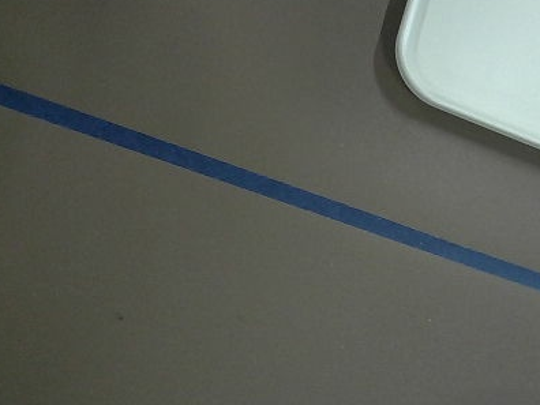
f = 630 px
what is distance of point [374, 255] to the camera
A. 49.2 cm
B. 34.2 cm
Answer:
B
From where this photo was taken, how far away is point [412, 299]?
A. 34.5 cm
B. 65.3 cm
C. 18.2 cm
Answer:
A
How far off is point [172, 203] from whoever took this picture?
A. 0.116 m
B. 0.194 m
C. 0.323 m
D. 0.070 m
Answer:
C
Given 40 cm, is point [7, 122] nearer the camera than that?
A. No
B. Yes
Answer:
B
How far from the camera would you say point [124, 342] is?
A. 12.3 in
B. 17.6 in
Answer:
A
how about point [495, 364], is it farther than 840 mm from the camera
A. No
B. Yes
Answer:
A
